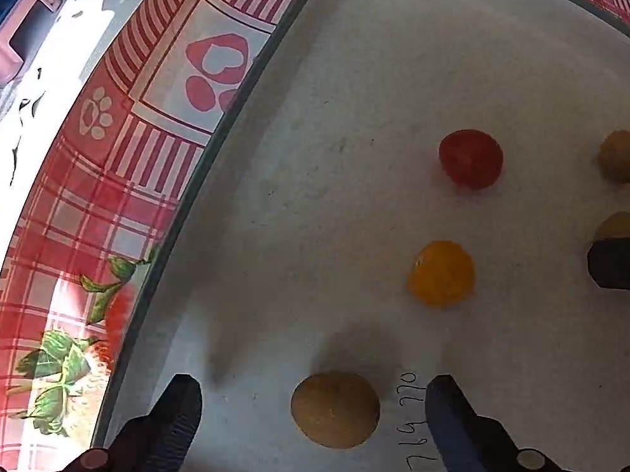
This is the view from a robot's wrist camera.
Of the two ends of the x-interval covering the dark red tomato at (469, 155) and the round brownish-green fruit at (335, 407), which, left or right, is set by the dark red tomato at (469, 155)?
right
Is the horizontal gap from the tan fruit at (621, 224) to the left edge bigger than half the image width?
yes
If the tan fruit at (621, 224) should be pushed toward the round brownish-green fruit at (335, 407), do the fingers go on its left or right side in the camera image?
right
